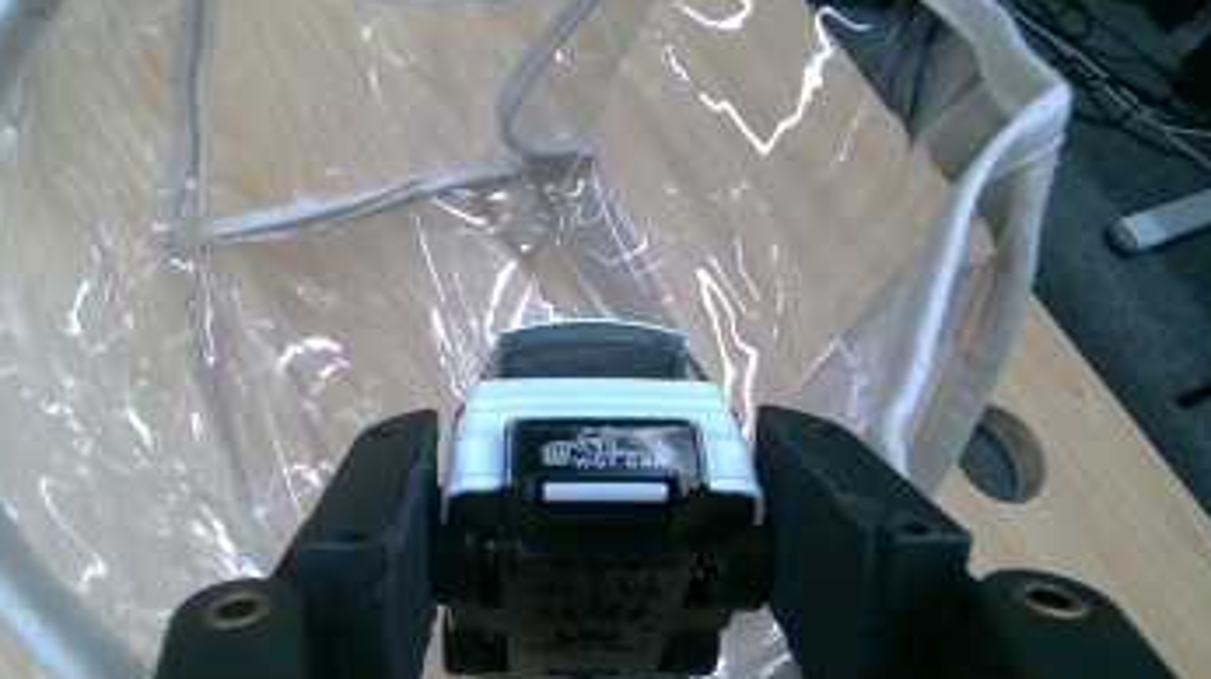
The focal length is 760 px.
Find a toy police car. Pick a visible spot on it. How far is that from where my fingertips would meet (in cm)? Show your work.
Where the fingertips would meet: pixel (594, 456), depth ≈ 11.2 cm
Toy police car: pixel (600, 558), depth ≈ 9.1 cm
Ahead = object depth - fingertip depth = 9.1 - 11.2 = -2.1 cm
Right of the fingertips ≈ -0.1 cm
Down from the fingertips ≈ 1.1 cm
Total distance = sqrt(ahead^2 + right^2 + down^2) = sqrt((-2.1)^2 + (-0.1)^2 + 1.1^2) = 2.4 cm
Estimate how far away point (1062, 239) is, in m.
1.301
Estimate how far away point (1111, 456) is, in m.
0.359
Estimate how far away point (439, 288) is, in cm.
32.4
